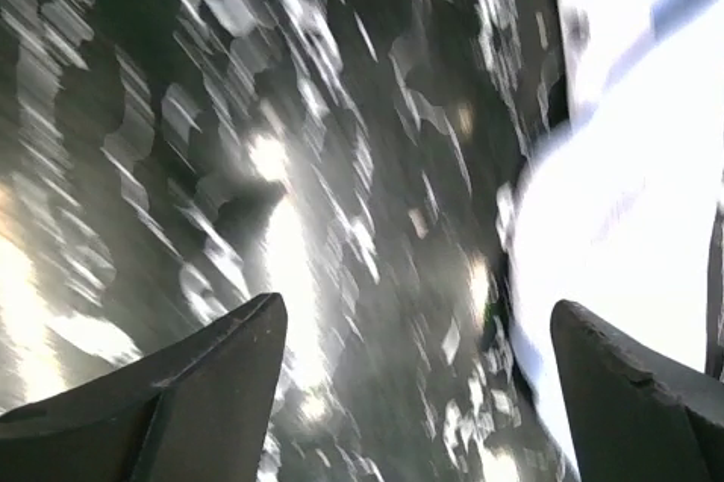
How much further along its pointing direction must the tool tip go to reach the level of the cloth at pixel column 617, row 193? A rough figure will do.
Approximately 17 cm.

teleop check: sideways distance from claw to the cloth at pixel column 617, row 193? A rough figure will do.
Just about 12 cm to the right.

